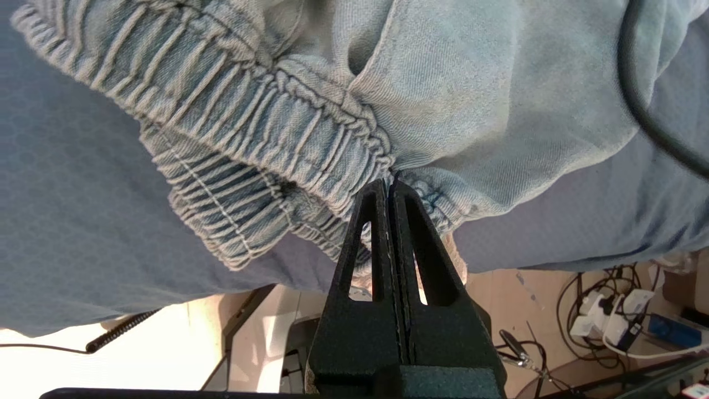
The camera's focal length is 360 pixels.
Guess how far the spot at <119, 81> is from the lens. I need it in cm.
Approx. 12.3 centimetres

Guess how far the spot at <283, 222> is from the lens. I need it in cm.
Approx. 17.5 centimetres

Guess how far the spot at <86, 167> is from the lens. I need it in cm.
Approx. 18.7 centimetres

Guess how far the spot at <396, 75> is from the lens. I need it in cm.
Approx. 15.7 centimetres

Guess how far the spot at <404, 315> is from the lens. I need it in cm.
Approx. 8.3 centimetres

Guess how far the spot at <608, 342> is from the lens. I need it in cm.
Approx. 116.6 centimetres

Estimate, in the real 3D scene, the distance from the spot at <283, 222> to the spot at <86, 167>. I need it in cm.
Approx. 10.9 centimetres

